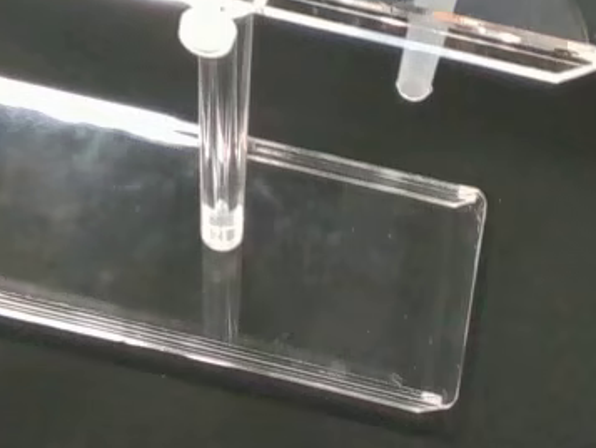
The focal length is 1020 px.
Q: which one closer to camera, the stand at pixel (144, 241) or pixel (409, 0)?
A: Pixel (409, 0) sits closer.
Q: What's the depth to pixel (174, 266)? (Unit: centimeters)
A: It's about 39.2 centimeters away.
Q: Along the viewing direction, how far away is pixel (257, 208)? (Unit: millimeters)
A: Maybe 407 millimeters.
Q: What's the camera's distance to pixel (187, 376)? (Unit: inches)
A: Maybe 14.6 inches.
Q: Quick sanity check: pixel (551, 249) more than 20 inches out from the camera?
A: No
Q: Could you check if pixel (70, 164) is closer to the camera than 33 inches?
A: Yes
